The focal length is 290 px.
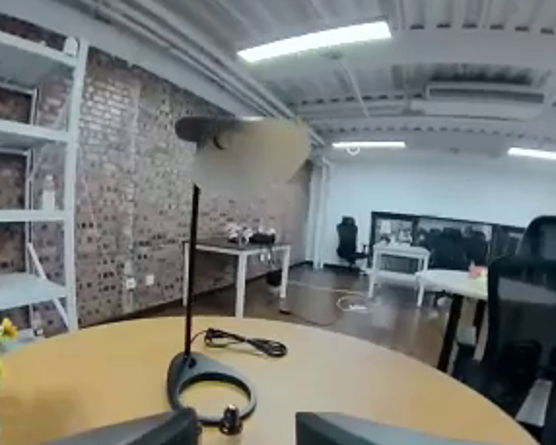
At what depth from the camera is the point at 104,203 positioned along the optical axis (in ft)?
7.148

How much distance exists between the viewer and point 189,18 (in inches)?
102.15

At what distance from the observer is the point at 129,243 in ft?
7.968

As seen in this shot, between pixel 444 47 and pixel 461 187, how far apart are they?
330.7 cm

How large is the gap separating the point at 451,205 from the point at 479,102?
7.772 ft

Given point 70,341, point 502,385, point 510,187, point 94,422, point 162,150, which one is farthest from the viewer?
point 510,187

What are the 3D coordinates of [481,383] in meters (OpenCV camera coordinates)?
(0.763, 0.560, 0.880)

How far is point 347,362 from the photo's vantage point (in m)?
0.619

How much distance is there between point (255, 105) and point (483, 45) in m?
2.780

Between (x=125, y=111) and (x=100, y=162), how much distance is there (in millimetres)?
540

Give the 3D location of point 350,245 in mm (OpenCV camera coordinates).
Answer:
(1427, 438, 5703)

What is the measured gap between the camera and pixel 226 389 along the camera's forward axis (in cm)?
46.2

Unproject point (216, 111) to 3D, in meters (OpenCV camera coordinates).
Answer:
(-0.732, -1.388, 3.532)

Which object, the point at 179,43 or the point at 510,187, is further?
the point at 510,187

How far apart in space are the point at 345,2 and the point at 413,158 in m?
3.698

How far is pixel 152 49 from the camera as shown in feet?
8.267

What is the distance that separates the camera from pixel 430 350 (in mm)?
2491

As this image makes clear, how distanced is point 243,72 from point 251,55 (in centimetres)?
77.8

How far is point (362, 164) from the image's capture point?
584.6cm

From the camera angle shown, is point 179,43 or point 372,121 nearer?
point 179,43

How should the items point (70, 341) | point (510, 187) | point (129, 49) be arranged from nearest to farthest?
point (70, 341) < point (129, 49) < point (510, 187)

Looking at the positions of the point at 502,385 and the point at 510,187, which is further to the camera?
the point at 510,187

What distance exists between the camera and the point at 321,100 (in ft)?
15.225
